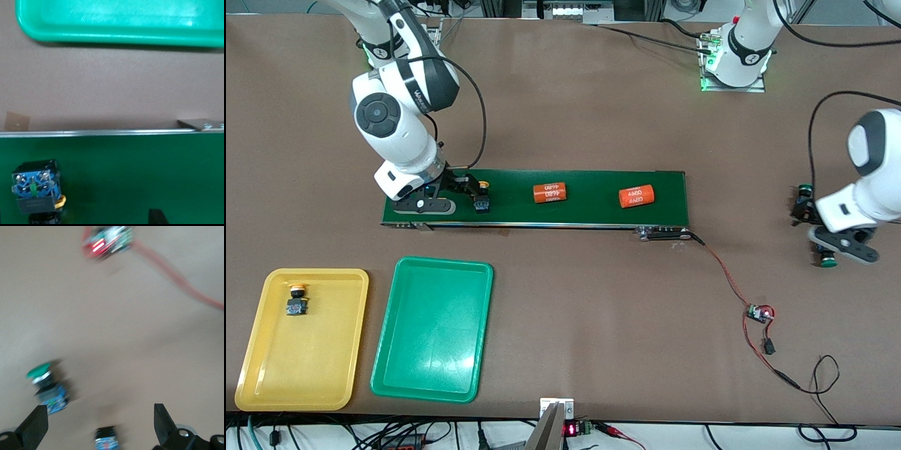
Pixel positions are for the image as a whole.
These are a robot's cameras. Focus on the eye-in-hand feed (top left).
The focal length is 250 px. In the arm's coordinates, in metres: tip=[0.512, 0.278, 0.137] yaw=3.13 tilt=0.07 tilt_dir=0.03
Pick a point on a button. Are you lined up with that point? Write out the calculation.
Button: at (39, 206)
Where the gripper would land: (86, 177)
Offset right in the picture ≈ -0.037 m
Offset up in the picture ≈ -0.013 m
Picture right, in the arm's axes = (cos(yaw), sin(yaw)) = (cos(3.13), sin(3.13)) = (-1.000, 0.012)
Picture up, in the arm's axes = (-sin(yaw), cos(yaw)) = (-0.012, -1.000)
Move = offset right × picture right + offset up × picture up = -0.037 × (-1.000, 0.012) + (-0.013) × (-0.012, -1.000) = (0.037, 0.013) m
New position = tip + move = (0.512, 0.278) + (0.037, 0.013) = (0.549, 0.291) m
Length of the move = √(0.037² + 0.013²) = 0.039 m
Lined up (within 0.02 m)? 0.039 ≥ 0.02, so no
